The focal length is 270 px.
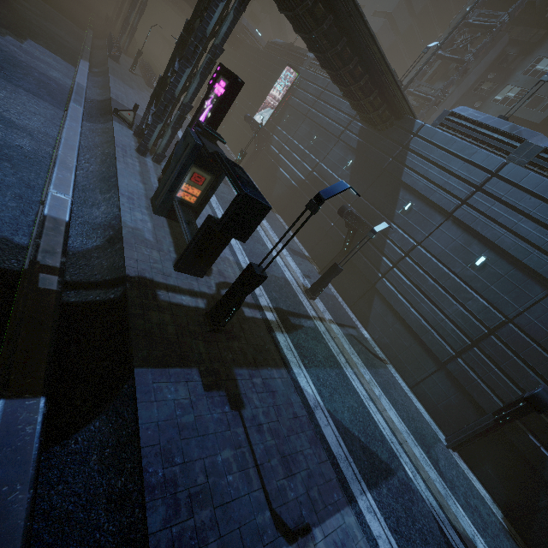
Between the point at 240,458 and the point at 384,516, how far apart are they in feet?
15.6

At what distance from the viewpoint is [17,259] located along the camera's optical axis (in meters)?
7.25

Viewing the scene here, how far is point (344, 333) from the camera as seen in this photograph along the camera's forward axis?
15.1 m

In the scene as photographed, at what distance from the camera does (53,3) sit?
3750 cm

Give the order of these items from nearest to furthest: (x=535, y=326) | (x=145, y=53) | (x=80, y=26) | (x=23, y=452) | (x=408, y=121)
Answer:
(x=23, y=452)
(x=535, y=326)
(x=408, y=121)
(x=80, y=26)
(x=145, y=53)

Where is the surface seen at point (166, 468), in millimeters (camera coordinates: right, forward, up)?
(-1944, 4957, -3524)

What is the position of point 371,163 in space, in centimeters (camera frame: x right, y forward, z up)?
(733, 2066, 829)

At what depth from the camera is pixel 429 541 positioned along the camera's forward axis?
780cm

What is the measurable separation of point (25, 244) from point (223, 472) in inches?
316

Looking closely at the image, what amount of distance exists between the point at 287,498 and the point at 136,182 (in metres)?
12.8

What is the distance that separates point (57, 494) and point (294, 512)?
14.8ft

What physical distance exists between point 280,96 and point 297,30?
16.9m

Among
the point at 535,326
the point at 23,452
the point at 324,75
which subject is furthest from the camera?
the point at 324,75

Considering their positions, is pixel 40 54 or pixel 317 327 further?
pixel 40 54

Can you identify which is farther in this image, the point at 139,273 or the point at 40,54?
the point at 40,54

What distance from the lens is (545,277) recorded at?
12.5 m

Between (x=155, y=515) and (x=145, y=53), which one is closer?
(x=155, y=515)

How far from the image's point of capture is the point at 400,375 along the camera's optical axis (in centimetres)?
1588

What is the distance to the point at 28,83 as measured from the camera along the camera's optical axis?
15164mm

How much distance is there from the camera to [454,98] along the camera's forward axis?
31.0 m

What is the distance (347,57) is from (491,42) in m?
26.4

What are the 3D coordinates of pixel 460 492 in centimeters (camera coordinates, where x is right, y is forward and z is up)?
(731, 1076, -859)

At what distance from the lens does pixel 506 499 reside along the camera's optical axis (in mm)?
11812
